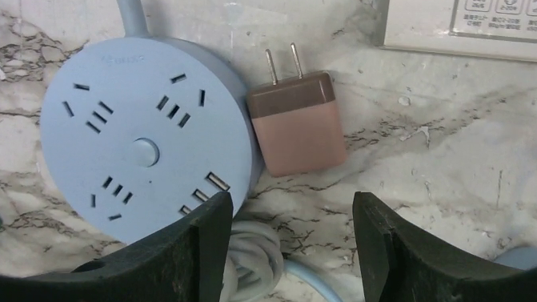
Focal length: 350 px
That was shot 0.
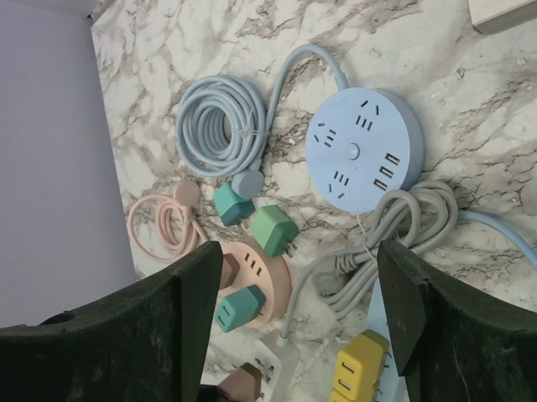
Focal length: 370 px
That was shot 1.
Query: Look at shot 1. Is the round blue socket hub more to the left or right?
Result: right
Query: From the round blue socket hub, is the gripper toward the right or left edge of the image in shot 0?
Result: right
